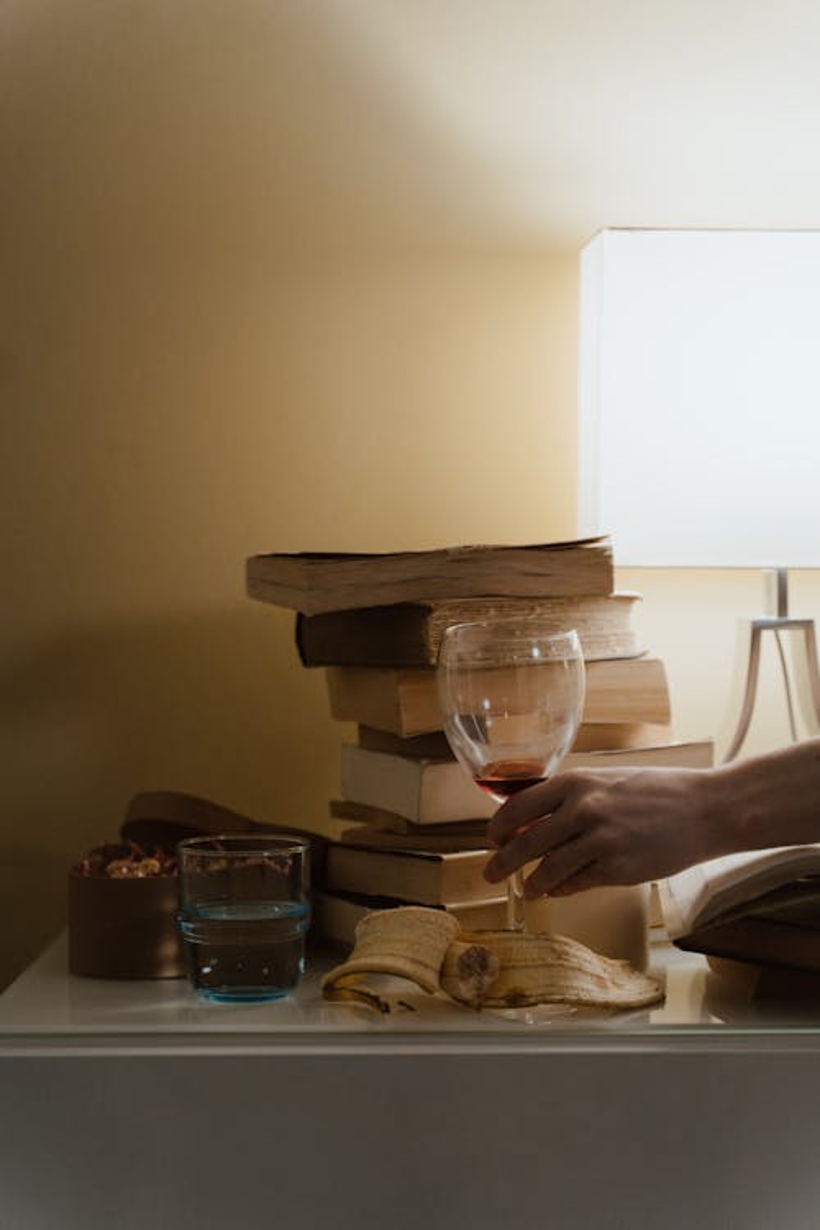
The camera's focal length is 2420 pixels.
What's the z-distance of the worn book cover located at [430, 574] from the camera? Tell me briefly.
Close to 1.44 m.

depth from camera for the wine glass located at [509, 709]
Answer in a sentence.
I'd say 1.33 m.

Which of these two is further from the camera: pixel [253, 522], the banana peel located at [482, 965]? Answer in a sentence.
Pixel [253, 522] sits farther back.

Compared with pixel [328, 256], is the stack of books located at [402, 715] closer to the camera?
Yes.

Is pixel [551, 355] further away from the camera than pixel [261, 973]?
Yes.

